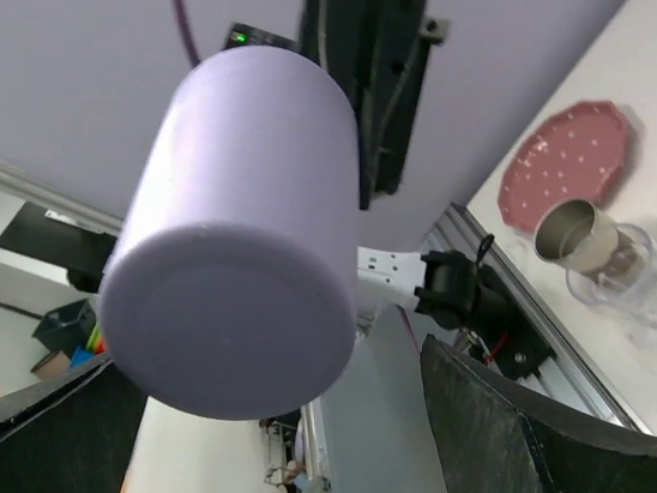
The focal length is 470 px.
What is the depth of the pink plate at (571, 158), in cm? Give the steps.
Actual span ≈ 18.8 cm
Edge pixels: (499, 197), (626, 133)
Span in the image = √((626 − 499)² + (197 − 133)²) = 142 px
Depth = focal length × actual span ÷ span in the image = 470 × 18.8 ÷ 142 = 62.2 cm
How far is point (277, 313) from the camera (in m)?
0.105
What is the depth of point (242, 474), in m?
2.720
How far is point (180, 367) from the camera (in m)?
0.115
